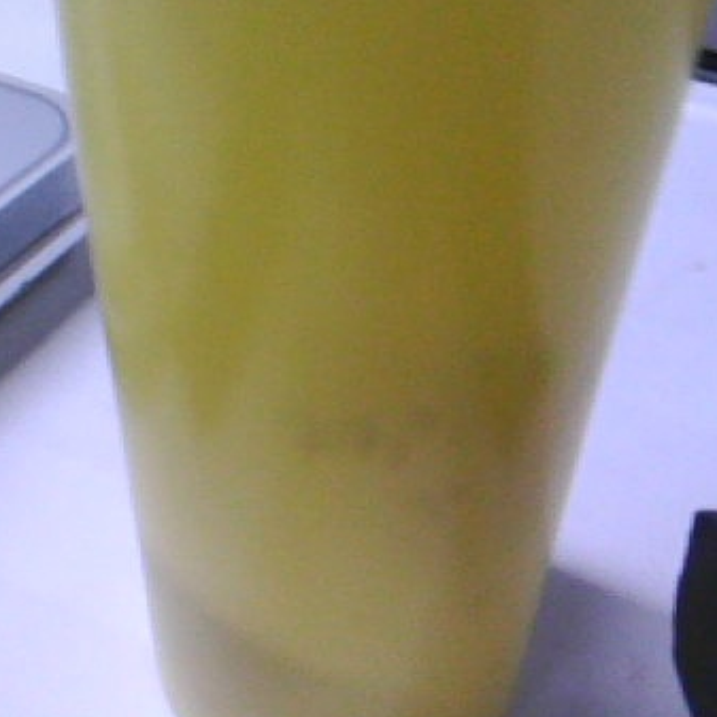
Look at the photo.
What distance lies between the cup at (381, 58) and the tips of the gripper?
6.2 centimetres

